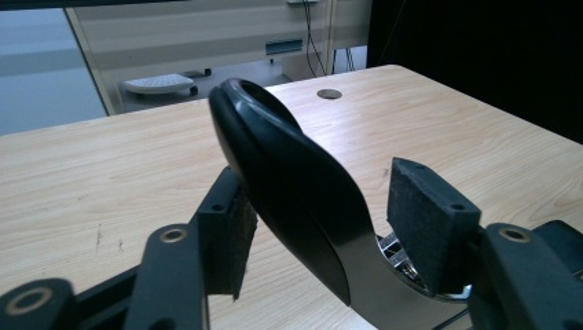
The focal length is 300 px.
> Given 60 centimeters, is point (557, 101) nearer the camera than that? (yes/no)
no
> Of point (435, 200) and point (538, 138), which sits deeper in the scene?
It's point (538, 138).
> What's the difference between how far point (118, 48) is and how far point (374, 147) is from the camera?
Roughly 82.2 centimeters.
> Less than 69 centimeters between the lens and point (267, 39)? (yes/no)
no
> Determine whether point (90, 24) is located at a distance greater than 200 centimeters from the camera. (yes/no)
no
> Distance from point (557, 101) to point (90, 24)?
The distance is about 176.6 centimeters.
